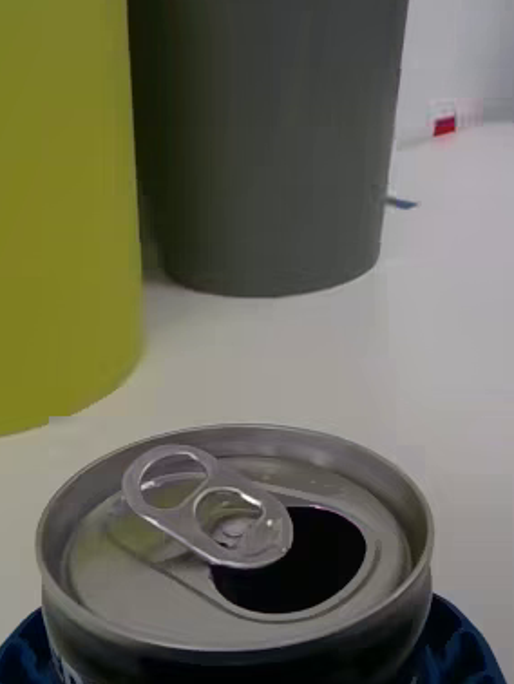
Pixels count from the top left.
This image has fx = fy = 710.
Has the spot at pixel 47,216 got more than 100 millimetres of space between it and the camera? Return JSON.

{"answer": true}

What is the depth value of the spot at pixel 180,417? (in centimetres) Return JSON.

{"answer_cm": 34.1}

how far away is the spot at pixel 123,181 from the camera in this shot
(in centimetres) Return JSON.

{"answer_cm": 34.0}

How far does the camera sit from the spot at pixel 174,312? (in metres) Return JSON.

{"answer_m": 0.447}

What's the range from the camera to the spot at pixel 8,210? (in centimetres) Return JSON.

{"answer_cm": 29.0}

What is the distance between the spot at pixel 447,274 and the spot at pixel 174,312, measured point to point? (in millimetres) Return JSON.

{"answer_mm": 180}

